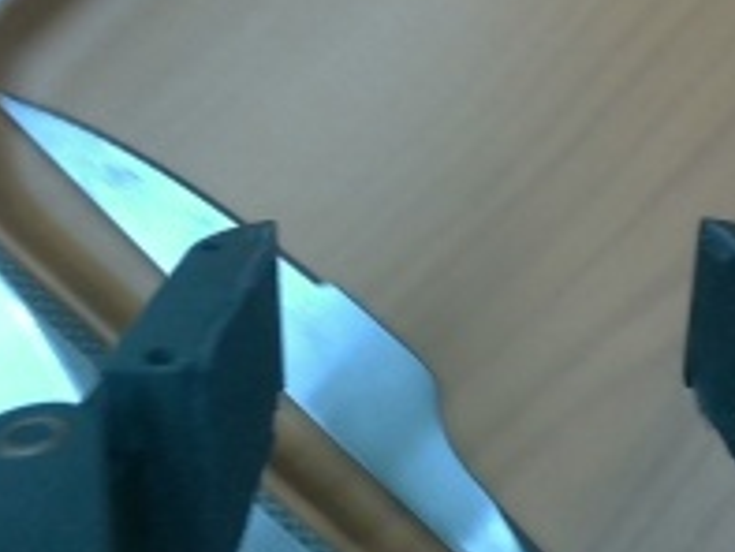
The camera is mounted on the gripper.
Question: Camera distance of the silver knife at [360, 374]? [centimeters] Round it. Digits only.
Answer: 15

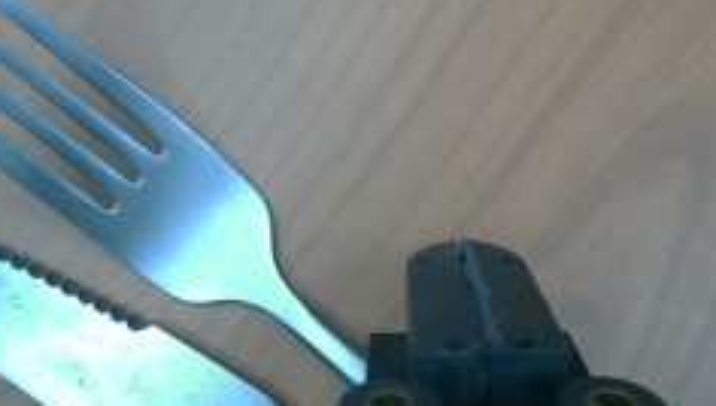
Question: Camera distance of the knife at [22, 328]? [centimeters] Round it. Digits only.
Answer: 11

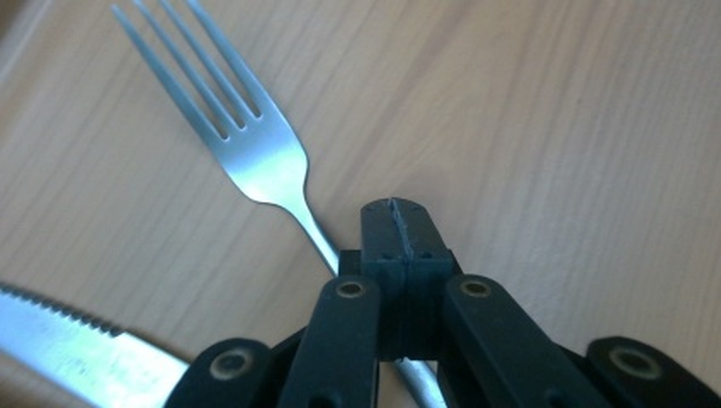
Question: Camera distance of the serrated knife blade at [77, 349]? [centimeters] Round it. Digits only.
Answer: 11

